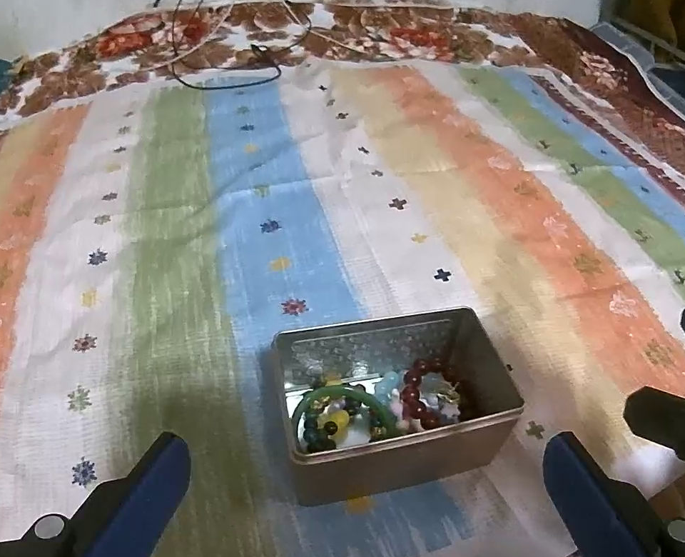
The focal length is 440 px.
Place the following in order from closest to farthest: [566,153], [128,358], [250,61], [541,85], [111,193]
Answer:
[128,358] → [111,193] → [566,153] → [250,61] → [541,85]

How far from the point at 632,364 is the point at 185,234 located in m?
0.47

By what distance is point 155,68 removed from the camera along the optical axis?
30.45 inches

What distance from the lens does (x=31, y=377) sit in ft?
0.98

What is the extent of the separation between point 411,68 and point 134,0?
69.4 centimetres

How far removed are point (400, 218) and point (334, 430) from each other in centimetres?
25.8

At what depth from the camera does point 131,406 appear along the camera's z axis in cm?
29.2

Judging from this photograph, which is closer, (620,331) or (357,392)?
(357,392)

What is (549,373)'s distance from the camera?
1.099 ft

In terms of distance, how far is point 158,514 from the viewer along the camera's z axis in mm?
86

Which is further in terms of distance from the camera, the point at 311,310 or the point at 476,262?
the point at 476,262

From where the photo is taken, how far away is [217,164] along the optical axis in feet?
1.76

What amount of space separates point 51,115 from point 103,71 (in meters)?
0.17

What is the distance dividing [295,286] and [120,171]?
1.051 ft

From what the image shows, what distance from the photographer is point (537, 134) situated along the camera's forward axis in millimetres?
687

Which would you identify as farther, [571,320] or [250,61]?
[250,61]

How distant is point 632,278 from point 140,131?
2.323 feet

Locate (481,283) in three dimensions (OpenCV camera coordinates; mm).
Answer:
(135, 4, 411)

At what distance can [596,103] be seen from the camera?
891mm

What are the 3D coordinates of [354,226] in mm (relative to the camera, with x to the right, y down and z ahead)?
(12, -54, 458)

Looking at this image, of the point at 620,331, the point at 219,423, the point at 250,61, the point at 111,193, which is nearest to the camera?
the point at 219,423

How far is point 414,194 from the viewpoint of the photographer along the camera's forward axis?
50.5 cm

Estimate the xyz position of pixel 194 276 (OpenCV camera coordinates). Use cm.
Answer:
(-13.9, -0.3, 39.7)
